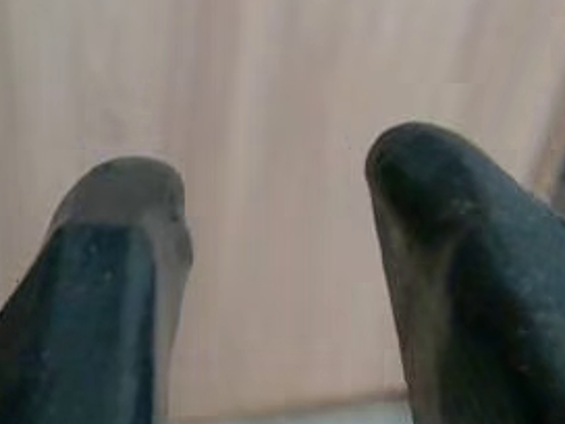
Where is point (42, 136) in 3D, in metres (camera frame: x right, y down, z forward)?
(-0.171, -0.054, 0.582)

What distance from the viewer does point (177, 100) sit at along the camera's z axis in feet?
1.962

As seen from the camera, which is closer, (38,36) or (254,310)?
(38,36)

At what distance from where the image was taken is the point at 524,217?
7.7cm

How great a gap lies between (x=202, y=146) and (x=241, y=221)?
0.087m

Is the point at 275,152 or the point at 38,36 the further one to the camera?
the point at 275,152

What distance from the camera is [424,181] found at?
0.087 m

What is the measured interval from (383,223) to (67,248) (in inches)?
1.63

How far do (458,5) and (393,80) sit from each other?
0.070 meters

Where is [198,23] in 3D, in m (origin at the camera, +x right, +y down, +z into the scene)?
(-0.057, -0.128, 0.564)

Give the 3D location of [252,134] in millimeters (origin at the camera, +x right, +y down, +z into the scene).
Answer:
(-23, -60, 638)

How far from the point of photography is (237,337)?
2.586ft

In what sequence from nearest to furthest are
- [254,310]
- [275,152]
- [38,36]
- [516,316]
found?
[516,316] < [38,36] < [275,152] < [254,310]

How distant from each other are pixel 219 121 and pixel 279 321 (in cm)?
24.0

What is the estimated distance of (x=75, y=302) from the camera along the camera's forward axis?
6.3cm

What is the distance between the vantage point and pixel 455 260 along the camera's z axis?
7.5 centimetres

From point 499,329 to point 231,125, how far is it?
56.9 cm

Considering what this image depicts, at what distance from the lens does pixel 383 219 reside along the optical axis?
98 millimetres

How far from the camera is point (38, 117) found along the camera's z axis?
570 mm

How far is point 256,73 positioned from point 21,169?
0.184 m

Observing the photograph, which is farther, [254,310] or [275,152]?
[254,310]

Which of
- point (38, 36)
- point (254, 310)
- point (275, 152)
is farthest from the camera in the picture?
point (254, 310)

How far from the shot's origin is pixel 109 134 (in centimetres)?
59.8
